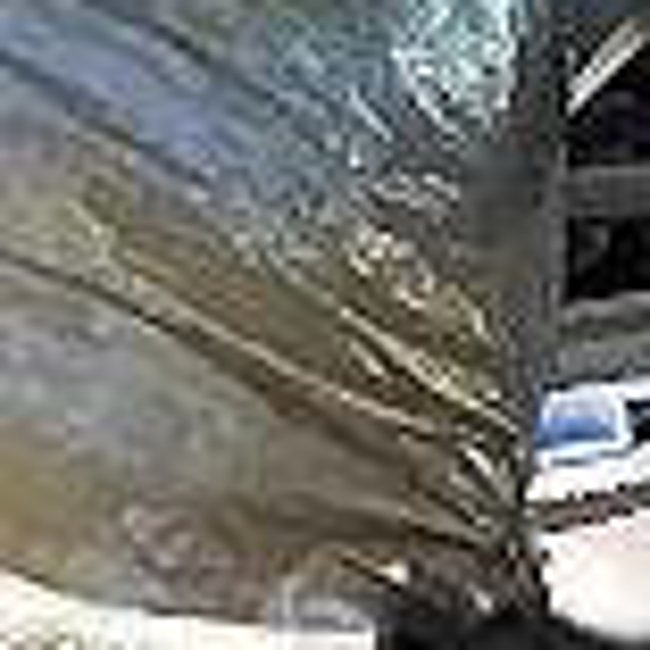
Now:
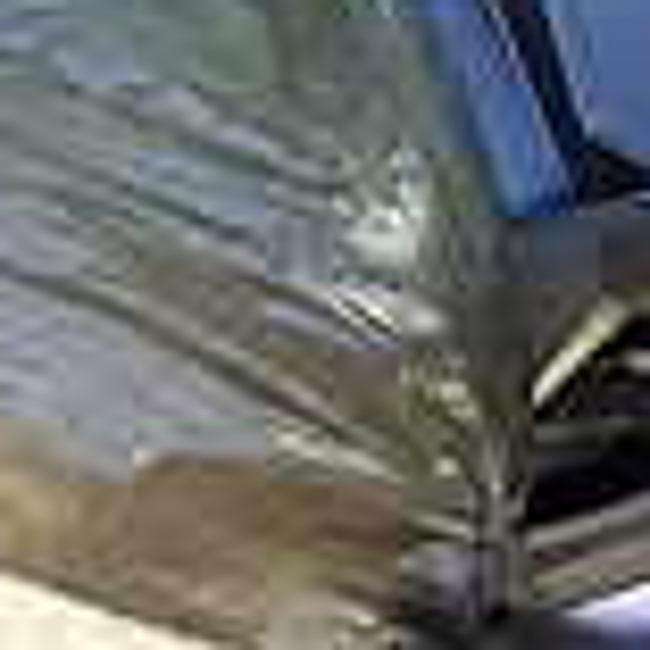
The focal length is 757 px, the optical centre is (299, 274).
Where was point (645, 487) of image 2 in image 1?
[621, 291]
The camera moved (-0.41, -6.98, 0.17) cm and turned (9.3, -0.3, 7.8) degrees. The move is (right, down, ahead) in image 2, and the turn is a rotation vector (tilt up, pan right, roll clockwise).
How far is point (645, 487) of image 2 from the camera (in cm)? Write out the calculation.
Match in image 1: (621, 291)
Lens distortion: small
Without the rotation = (621, 291) rotated by (-9.3, 0.3, -7.8) degrees = (637, 370)
Parallax in y = 370 - 487 = -117 px
Pixels from centre = 370 - 274 = 96 px
Depth = (focal length * move down - pixels from centre * move ahead) / parallax = (757 * (-6.98) - 96 * 0.17) / (-117) = (-5283.86 - 16.32) / (-117) = -5300.18 / (-117) = 45.3 cm
